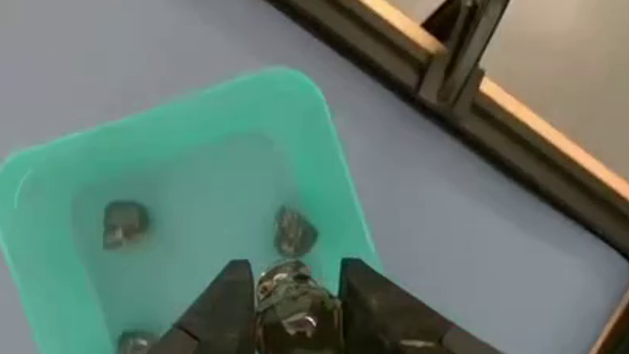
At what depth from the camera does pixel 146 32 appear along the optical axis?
0.809ft

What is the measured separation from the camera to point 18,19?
234 mm

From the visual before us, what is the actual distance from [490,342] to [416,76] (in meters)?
0.14

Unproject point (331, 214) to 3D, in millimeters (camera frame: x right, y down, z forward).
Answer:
(7, 17, 232)

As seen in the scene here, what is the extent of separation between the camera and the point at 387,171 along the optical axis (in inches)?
10.41

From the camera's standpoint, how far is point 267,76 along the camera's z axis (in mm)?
190

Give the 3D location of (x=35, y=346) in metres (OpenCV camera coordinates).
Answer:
(-0.131, 0.079, 0.222)

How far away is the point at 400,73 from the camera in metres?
0.25

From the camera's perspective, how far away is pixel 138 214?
22.4 centimetres

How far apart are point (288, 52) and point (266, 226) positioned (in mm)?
87

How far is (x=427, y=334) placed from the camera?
74mm

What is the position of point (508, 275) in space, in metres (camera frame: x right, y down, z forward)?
(0.096, 0.050, 0.271)

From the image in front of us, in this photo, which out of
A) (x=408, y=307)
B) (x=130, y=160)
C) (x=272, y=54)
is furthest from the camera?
(x=272, y=54)

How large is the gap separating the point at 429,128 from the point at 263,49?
0.302ft

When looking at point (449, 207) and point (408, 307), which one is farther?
point (449, 207)

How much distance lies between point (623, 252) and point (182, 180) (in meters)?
0.22

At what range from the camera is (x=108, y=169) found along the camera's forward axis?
8.88 inches

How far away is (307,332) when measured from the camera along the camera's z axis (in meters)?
0.10

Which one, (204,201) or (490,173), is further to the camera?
(490,173)

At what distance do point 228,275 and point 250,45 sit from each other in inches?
7.17

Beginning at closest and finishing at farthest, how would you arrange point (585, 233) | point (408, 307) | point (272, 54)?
1. point (408, 307)
2. point (272, 54)
3. point (585, 233)

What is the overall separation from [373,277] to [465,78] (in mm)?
168

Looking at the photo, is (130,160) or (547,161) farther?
(547,161)
